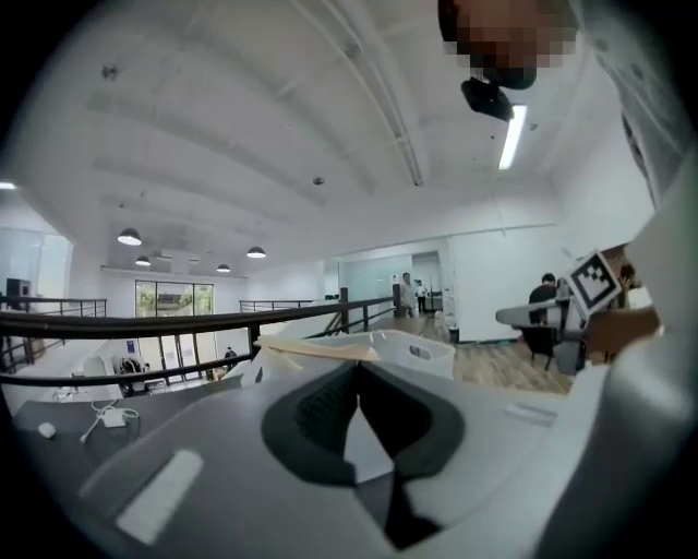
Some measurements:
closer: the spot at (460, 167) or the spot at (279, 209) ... The spot at (460, 167).
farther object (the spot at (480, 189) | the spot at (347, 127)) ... The spot at (480, 189).
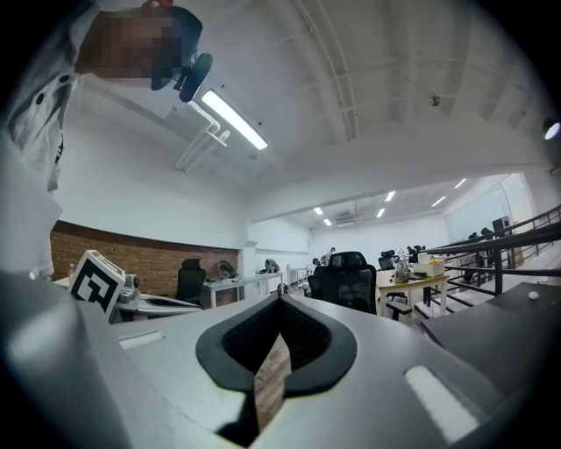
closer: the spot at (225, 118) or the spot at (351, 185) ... The spot at (225, 118).
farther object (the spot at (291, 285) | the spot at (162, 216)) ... The spot at (291, 285).
